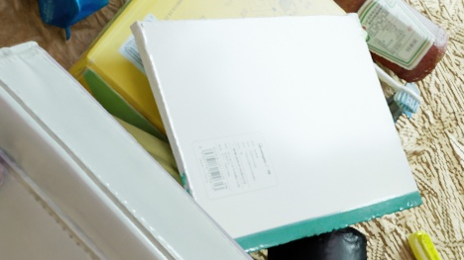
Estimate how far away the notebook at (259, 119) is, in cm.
59.0
